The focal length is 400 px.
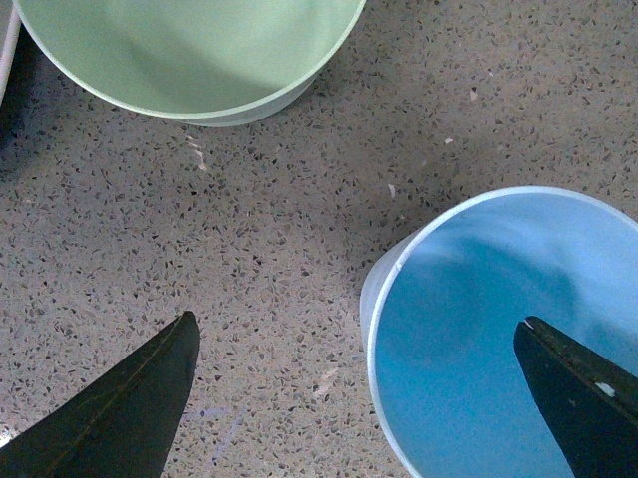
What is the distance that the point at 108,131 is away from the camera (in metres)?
0.17

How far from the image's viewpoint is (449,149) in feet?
0.58

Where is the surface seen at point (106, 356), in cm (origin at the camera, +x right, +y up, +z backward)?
(-8.8, -4.6, -16.4)

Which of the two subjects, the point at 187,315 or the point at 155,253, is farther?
the point at 155,253

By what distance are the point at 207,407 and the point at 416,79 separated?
0.554 ft

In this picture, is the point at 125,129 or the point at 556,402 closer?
the point at 556,402

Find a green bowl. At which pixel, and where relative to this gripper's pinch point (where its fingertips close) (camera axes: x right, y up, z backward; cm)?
[189, 49], offset (-6.3, 10.4, -6.4)

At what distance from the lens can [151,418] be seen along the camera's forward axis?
78 millimetres

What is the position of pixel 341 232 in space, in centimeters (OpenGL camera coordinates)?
(1.0, 0.5, -17.2)

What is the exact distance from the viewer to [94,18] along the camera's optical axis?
0.15 m

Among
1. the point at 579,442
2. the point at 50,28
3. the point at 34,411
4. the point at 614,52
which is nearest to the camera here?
the point at 579,442

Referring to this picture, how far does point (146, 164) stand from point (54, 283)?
0.06 m

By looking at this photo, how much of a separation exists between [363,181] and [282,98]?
56 millimetres

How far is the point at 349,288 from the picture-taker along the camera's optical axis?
171 mm

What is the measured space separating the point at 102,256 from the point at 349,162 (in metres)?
0.11

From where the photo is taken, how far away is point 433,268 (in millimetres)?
170

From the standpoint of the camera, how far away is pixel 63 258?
16.5cm

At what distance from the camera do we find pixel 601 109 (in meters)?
0.18
